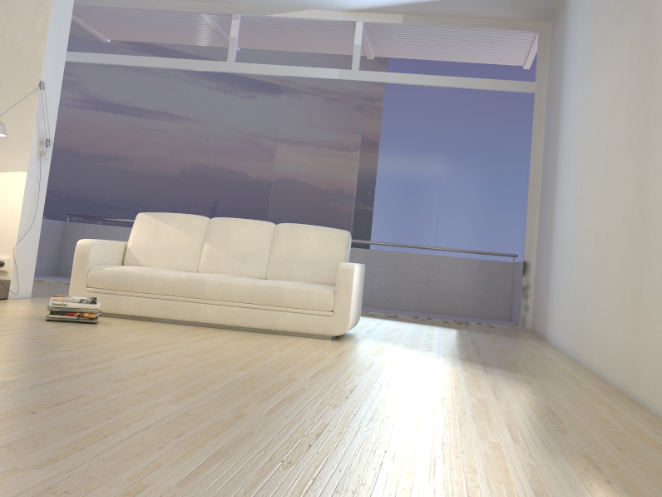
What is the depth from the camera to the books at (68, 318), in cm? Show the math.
Edges: (46, 317), (98, 320)
Actual span across the view ≈ 36.0 cm
Apparent span = √((98 − 46)² + (320 − 317)²) = 52 px
Focal length ≈ 740 px
Distance = focal length × actual span ÷ apparent span = 740 × 36.0 ÷ 52 = 512.3 cm
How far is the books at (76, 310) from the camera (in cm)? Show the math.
Edges: (47, 309), (100, 310)
Actual span across the view ≈ 36.2 cm
Apparent span = √((100 − 47)² + (310 − 309)²) = 53 px
Distance = focal length × actual span ÷ apparent span = 740 × 36.2 ÷ 53 = 505.4 cm
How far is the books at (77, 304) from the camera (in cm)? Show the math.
Edges: (49, 302), (100, 304)
Actual span across the view ≈ 34.7 cm
Apparent span = √((100 − 49)² + (304 − 302)²) = 51 px
Distance = focal length × actual span ÷ apparent span = 740 × 34.7 ÷ 51 = 503.5 cm
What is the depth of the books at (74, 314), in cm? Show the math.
Edges: (48, 314), (100, 315)
Actual span across the view ≈ 35.6 cm
Apparent span = √((100 − 48)² + (315 − 314)²) = 52 px
Distance = focal length × actual span ÷ apparent span = 740 × 35.6 ÷ 52 = 506.6 cm
